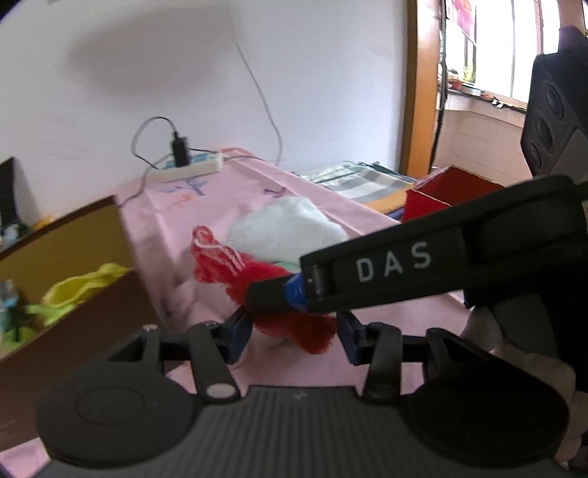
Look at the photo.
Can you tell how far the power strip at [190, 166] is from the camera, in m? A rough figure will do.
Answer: approx. 0.59 m
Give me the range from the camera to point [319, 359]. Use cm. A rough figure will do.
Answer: approx. 22 cm
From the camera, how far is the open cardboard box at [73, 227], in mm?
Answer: approx. 253 mm
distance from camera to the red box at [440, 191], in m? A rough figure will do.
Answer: approx. 0.64 m
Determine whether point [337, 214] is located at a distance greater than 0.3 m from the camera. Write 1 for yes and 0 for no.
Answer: 1
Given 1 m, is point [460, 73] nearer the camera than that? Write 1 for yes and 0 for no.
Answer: 0
